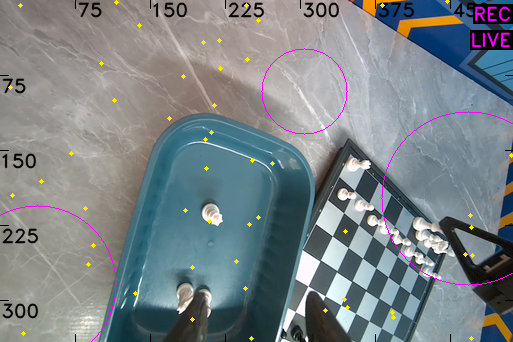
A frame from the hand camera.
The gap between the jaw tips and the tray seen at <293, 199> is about 170 mm.
